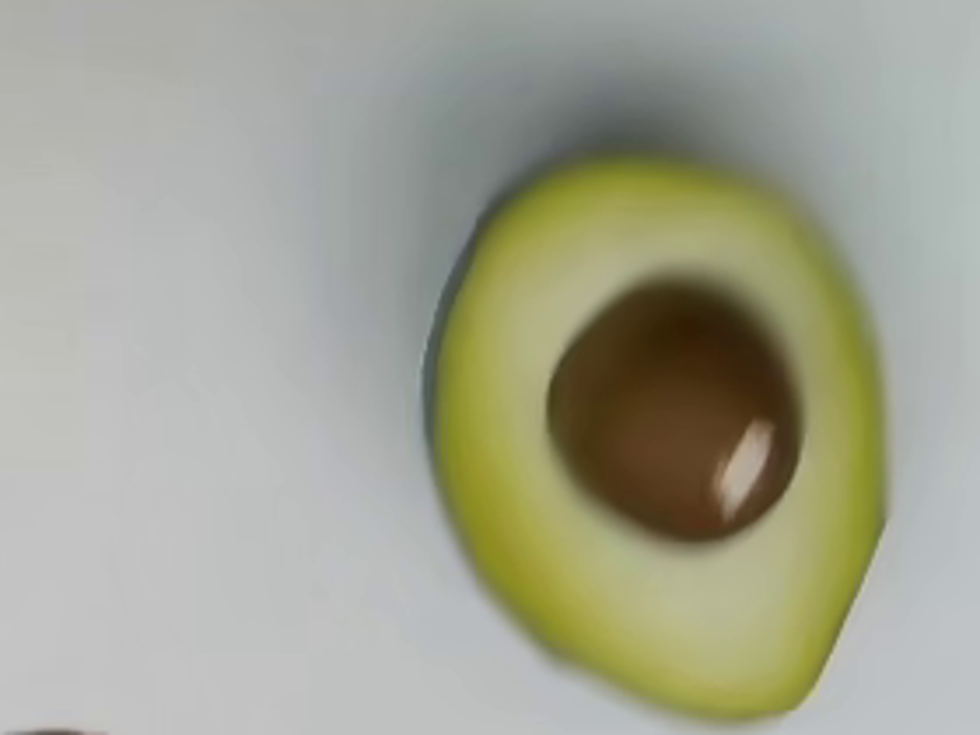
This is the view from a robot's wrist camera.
Do you know how wide the halved avocado @ (x=659, y=428) is?
=> ~6.5 centimetres
Give me the depth of the halved avocado @ (x=659, y=428).
=> ~28.4 centimetres
